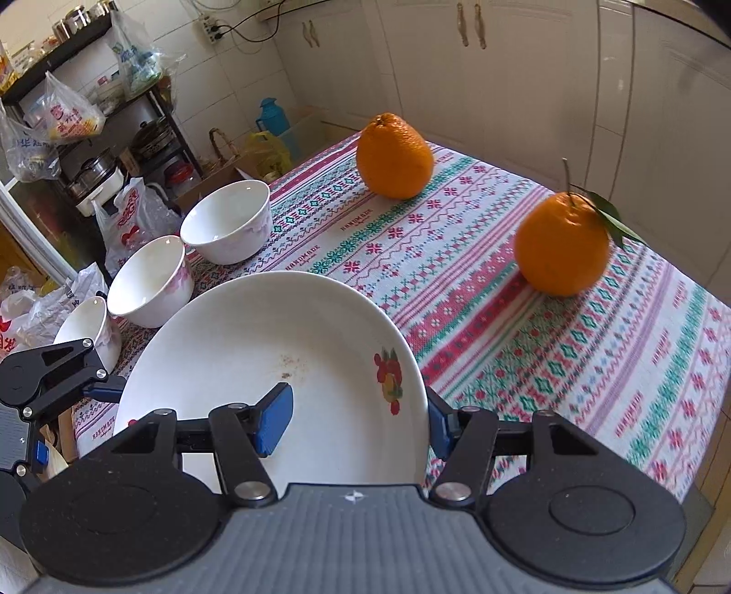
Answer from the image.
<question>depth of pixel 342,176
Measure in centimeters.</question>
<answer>Maybe 40.9cm.</answer>
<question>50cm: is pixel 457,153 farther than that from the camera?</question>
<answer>no</answer>
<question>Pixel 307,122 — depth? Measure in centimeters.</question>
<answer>Its depth is about 154.9cm.</answer>
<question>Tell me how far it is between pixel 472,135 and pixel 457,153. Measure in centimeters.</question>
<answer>Roughly 76.1cm.</answer>
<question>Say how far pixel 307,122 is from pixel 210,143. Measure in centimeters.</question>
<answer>I'd say 52.4cm.</answer>
